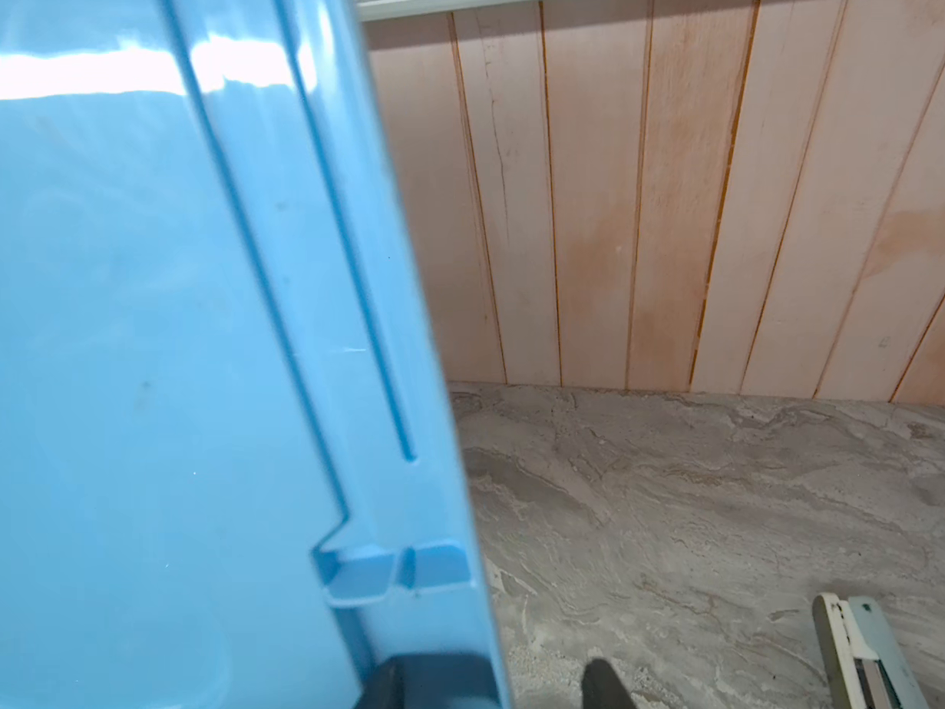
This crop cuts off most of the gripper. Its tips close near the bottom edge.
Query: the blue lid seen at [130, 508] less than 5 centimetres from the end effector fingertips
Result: Nope
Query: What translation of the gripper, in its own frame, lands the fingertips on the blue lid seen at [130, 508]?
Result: Left: 6.5 centimetres, up: 2.7 centimetres and forward: 1.5 centimetres
